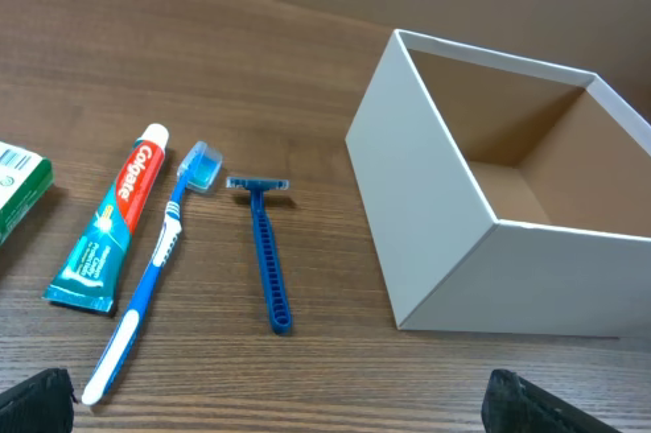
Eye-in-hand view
How far the fingers are from the toothpaste tube at (82, 288)? Answer: Approx. 164 millimetres
How far the fingers are from the blue razor at (258, 185)? Answer: Approx. 213 millimetres
How far the fingers are from the blue toothbrush at (198, 169)? Answer: Approx. 225 millimetres
